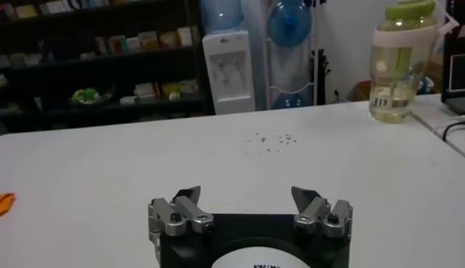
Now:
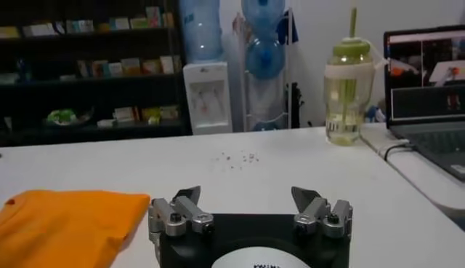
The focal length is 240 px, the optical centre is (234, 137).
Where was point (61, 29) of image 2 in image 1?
[76, 4]
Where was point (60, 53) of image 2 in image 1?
[78, 30]
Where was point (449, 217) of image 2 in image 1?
out of view
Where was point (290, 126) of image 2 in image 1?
[315, 97]
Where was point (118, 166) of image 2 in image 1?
[145, 150]
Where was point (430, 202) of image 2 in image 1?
out of view
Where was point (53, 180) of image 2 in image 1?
[83, 166]
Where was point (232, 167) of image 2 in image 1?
[265, 150]
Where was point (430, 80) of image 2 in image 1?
out of view
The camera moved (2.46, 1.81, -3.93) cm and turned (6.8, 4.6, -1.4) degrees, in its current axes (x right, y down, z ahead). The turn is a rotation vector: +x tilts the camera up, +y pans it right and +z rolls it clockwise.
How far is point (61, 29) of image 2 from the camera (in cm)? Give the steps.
Match in image 1: (76, 4)
Lens distortion: small
Corrected for the turn = (76, 4) rotated by (-6.8, -4.6, 1.4) degrees = (60, 29)
Parallax in x = 60 − 61 = -1 px, too small to triangulate
Estimated depth ≈ 174.9 cm
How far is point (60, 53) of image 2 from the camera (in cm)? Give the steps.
Match in image 1: (78, 30)
Lens distortion: small
Corrected for the turn = (78, 30) rotated by (-6.8, -4.6, 1.4) degrees = (60, 54)
Parallax in y = 54 − 53 = 1 px, too small to triangulate
Estimated depth ≈ 188.3 cm
